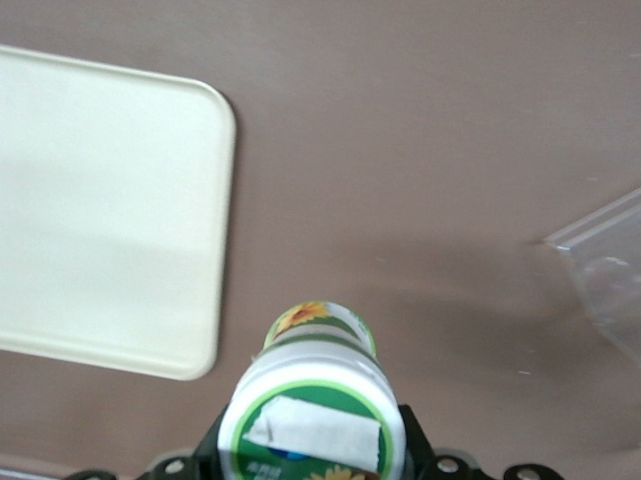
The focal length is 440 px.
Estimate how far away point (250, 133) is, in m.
0.36
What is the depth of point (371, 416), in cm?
12.3
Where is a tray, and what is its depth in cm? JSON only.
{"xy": [96, 191], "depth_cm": 37.5}
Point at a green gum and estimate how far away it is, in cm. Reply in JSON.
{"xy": [312, 451], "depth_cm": 12.2}
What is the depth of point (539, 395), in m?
0.41
